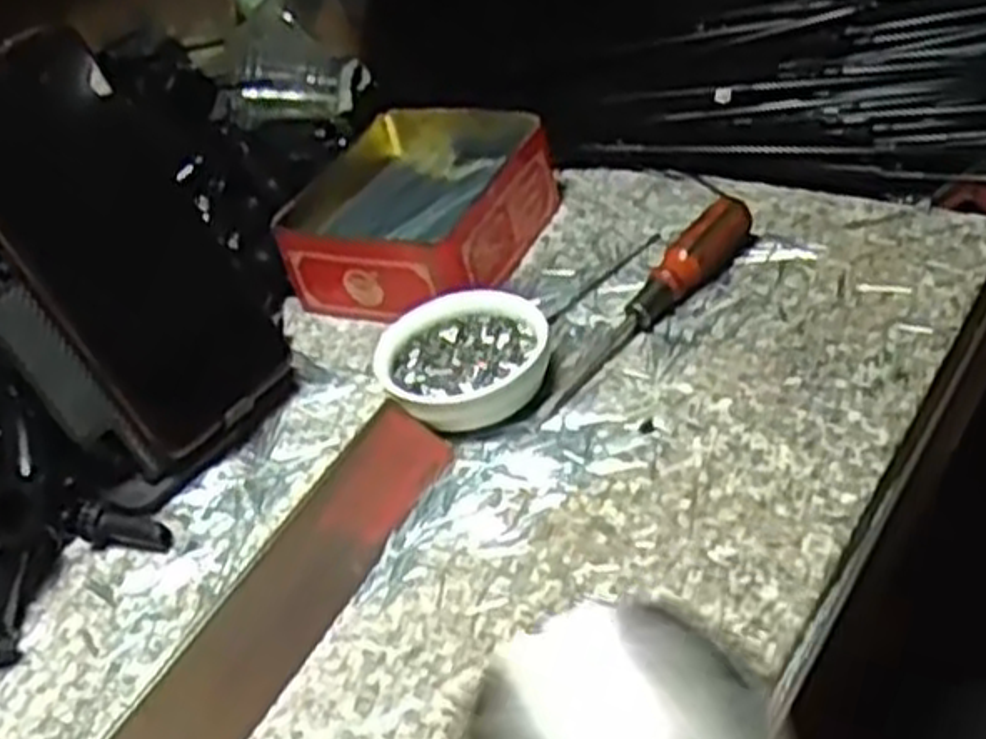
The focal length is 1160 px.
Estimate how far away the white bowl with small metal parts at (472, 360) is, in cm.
48.7
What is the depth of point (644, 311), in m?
0.491
